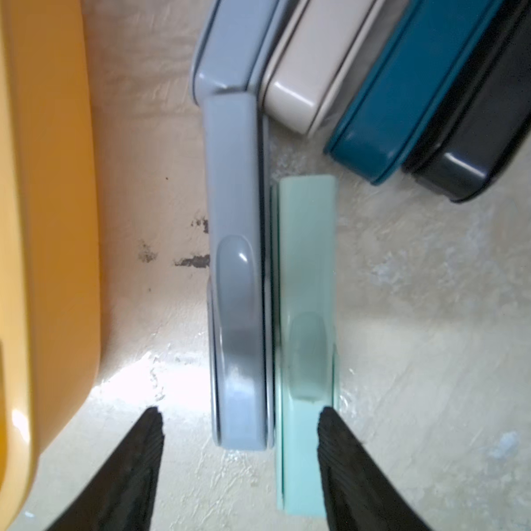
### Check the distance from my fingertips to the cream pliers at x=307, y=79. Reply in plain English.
I'd put it at 11.8 centimeters.

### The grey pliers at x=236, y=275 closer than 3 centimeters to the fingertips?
no

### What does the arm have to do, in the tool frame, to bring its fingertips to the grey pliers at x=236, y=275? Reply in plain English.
It's 0.3 centimeters to the left, 3.1 centimeters up and 4.1 centimeters forward.

